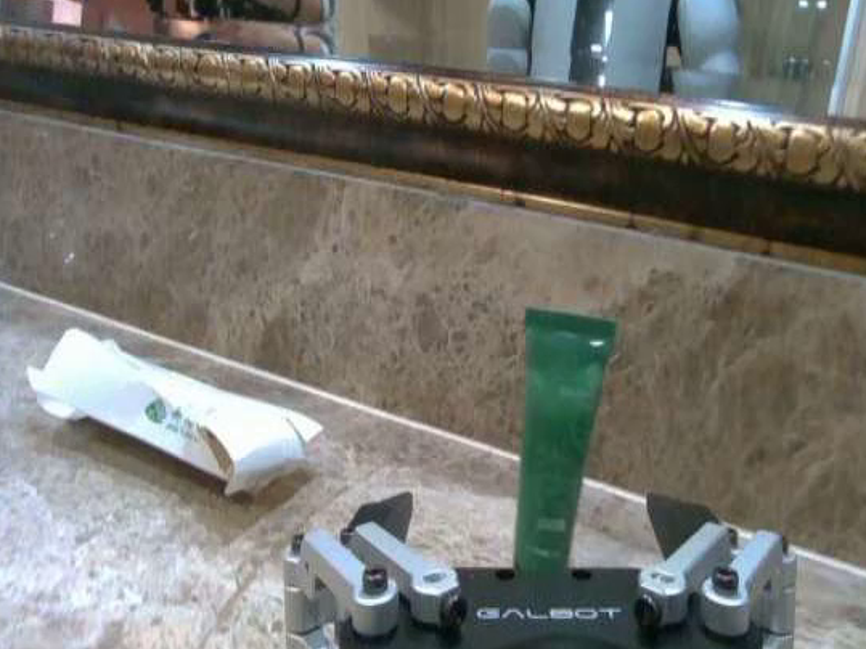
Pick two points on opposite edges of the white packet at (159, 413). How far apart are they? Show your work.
True size ≈ 15.0 cm
Edge pixels: (44, 369), (296, 467)
Size in the image = √((296 − 44)² + (467 − 369)²) = 270 px
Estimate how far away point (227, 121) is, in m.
0.39
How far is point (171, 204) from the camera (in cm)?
41.7
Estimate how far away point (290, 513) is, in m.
0.26
